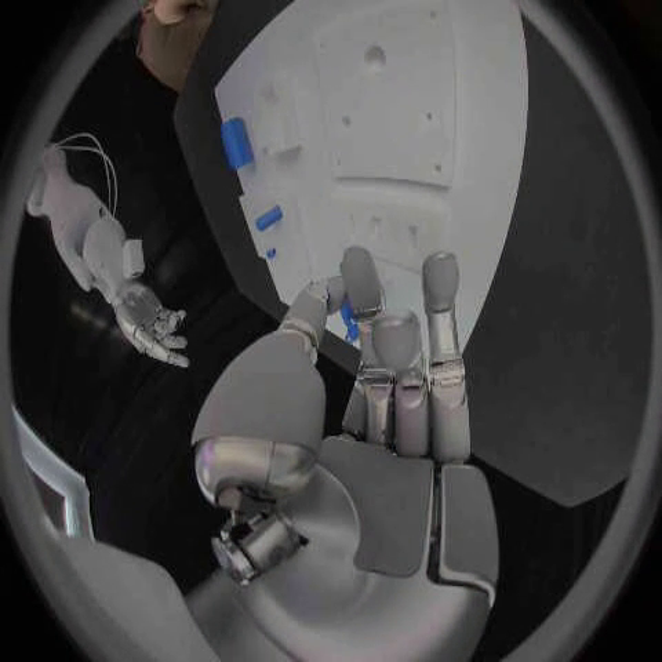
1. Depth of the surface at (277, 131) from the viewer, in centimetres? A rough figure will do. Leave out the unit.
14
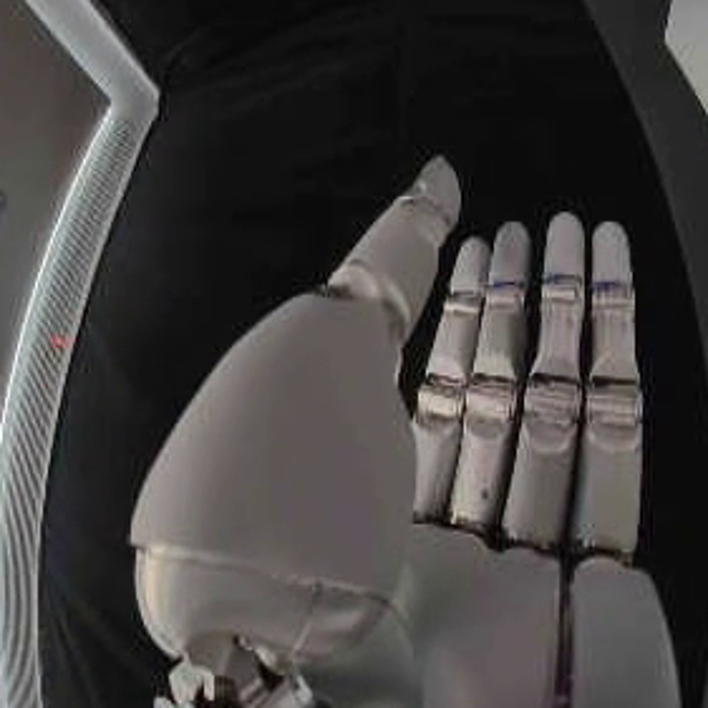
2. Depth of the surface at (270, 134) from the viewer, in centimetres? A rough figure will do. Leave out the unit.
91
